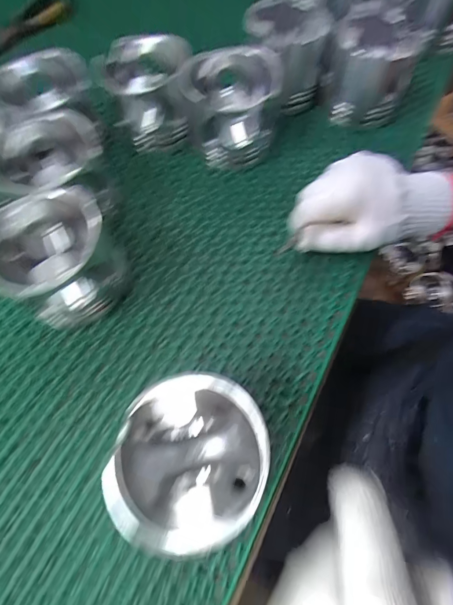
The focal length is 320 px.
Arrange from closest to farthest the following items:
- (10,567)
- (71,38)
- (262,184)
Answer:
1. (10,567)
2. (262,184)
3. (71,38)

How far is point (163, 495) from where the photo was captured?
206 mm

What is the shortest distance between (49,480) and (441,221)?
383mm

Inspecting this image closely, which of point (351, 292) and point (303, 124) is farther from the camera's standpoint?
point (303, 124)

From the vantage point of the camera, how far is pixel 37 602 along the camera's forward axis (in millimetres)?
215

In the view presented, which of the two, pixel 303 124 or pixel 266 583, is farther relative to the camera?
pixel 266 583

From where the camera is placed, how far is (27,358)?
0.911ft

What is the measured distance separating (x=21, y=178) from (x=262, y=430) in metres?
0.296

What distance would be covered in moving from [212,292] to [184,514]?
17.7 centimetres

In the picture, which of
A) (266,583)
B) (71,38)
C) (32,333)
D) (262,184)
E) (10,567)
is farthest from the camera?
(71,38)

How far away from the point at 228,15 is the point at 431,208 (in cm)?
26.5

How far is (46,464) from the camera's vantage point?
246 mm

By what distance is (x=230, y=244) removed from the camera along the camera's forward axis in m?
0.320

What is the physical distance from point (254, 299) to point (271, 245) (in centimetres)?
6.0

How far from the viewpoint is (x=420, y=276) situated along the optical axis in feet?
2.693

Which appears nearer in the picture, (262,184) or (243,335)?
(243,335)

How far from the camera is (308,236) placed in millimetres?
279

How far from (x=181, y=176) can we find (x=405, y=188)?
8.61 inches

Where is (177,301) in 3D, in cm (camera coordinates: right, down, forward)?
(-4.5, -0.1, 29.6)

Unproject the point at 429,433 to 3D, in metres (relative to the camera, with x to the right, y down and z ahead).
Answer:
(0.145, 0.094, 0.231)

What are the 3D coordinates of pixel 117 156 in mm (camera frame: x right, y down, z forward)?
(-121, -161, 357)

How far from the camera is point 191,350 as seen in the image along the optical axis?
0.280 m

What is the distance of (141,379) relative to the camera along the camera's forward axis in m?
0.270
